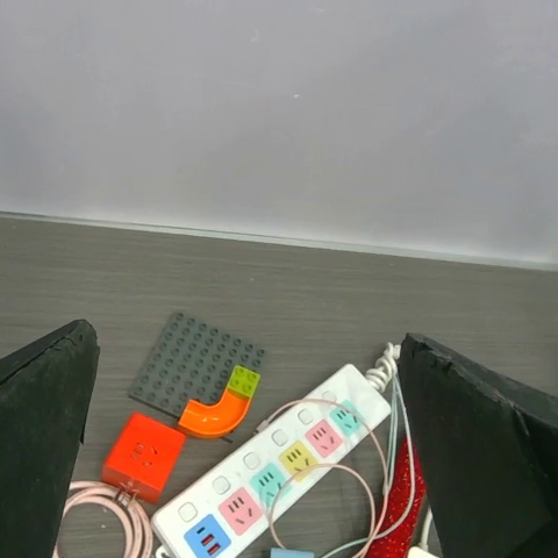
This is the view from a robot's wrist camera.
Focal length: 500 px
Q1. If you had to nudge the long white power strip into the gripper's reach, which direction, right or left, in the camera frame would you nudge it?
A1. right

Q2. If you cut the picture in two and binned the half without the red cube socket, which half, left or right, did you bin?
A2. right

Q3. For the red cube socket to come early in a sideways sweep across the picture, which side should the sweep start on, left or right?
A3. left

